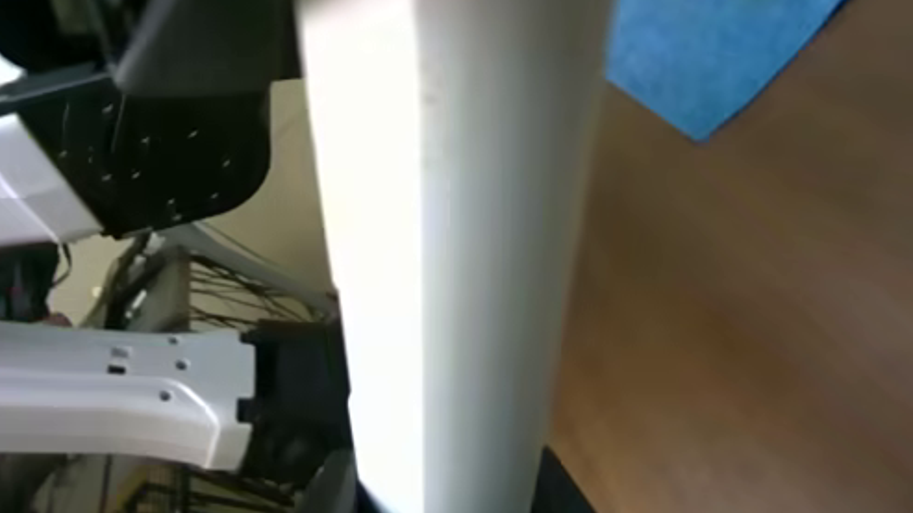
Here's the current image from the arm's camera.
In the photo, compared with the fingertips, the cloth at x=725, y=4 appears higher.
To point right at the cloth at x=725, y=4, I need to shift 197mm right and 36mm up.
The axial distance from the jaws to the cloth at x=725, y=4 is 400mm.
